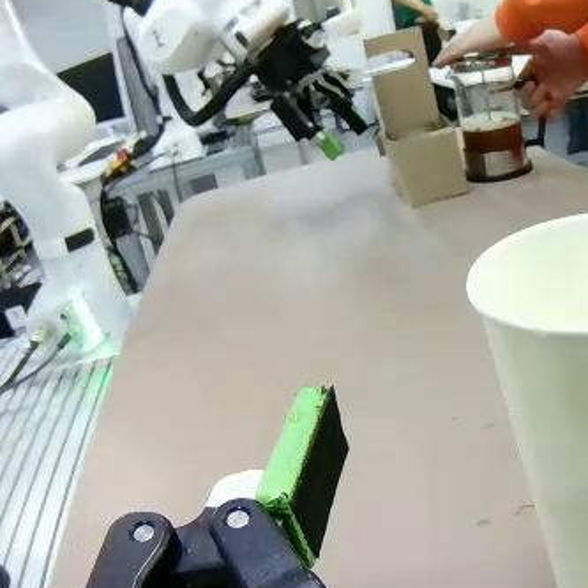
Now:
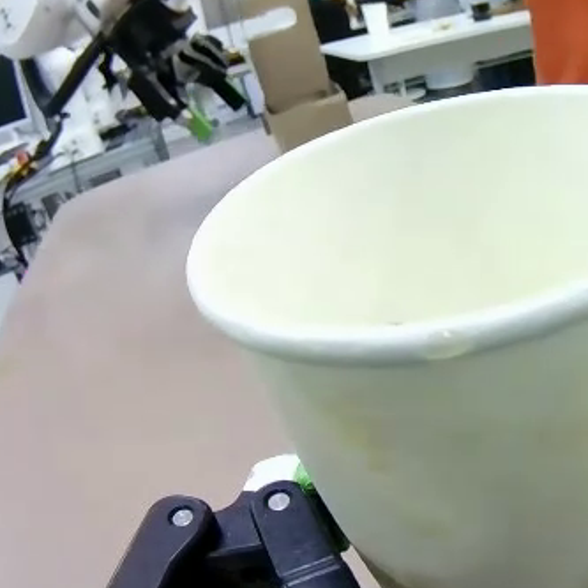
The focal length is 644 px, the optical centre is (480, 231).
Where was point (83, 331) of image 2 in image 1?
[224, 308]
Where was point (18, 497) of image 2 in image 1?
[177, 428]
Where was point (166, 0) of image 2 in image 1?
[307, 38]
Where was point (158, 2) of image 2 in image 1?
[300, 40]
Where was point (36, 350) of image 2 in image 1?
[179, 322]
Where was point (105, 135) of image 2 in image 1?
[205, 139]
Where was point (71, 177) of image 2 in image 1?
[171, 177]
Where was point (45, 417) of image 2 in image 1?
[196, 372]
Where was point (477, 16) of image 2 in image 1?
hidden
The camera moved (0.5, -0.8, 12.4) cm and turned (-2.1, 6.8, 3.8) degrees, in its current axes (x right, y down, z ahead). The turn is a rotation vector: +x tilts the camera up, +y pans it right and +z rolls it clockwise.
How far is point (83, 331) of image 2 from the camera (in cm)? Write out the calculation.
In image 1: (224, 308)
Lens distortion: too large to triangulate
Estimated depth: about 47.6 cm
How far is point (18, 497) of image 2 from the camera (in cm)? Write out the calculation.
In image 1: (177, 428)
Lens distortion: too large to triangulate
Estimated depth: about 29.1 cm
